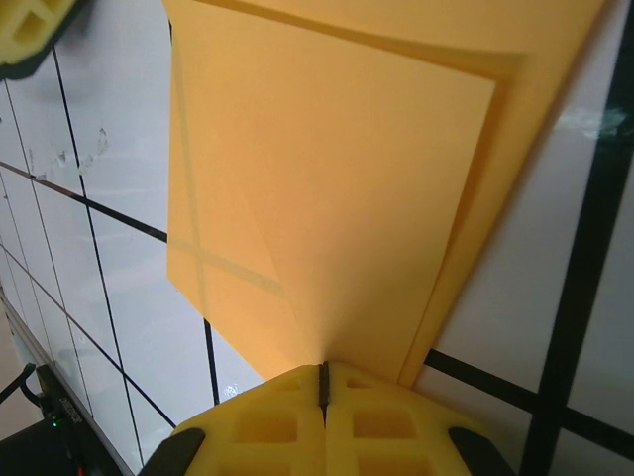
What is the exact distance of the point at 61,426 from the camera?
1.146 feet

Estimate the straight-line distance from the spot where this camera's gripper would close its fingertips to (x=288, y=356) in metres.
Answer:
0.016

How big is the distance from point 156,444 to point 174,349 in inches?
3.73

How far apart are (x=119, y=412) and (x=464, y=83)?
0.284 meters

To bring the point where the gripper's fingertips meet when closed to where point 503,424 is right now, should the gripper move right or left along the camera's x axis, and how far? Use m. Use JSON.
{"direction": "right", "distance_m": 0.030}

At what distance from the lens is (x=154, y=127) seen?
122 millimetres

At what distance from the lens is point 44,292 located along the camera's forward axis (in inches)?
12.72

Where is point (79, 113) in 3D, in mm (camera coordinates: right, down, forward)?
(-100, -54, 163)

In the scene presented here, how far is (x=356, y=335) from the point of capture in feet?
0.279

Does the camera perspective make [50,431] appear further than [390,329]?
Yes

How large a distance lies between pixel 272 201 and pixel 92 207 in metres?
0.132

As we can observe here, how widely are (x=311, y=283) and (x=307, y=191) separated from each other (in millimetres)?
21

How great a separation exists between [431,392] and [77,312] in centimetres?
26.0

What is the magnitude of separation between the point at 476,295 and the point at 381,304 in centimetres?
2.0

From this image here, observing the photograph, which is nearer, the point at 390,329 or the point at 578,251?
the point at 578,251

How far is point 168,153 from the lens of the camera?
12.0cm

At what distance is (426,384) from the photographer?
0.076 metres

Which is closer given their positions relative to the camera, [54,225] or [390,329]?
[390,329]

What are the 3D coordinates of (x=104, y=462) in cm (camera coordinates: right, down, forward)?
(-17.3, 17.9, 31.6)

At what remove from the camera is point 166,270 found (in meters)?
0.144

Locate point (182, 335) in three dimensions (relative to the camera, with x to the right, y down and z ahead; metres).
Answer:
(-0.051, 0.036, 0.150)

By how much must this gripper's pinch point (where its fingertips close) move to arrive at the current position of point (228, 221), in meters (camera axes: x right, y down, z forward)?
(-0.026, -0.040, 0.015)

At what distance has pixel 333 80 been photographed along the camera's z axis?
0.235 feet

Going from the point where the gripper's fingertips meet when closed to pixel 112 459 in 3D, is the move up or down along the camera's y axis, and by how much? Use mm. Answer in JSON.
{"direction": "down", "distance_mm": 138}

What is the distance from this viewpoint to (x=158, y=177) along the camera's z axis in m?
0.129

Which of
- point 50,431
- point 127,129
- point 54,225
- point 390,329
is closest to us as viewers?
point 390,329

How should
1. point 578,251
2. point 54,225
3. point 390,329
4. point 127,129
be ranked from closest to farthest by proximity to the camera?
point 578,251 → point 390,329 → point 127,129 → point 54,225
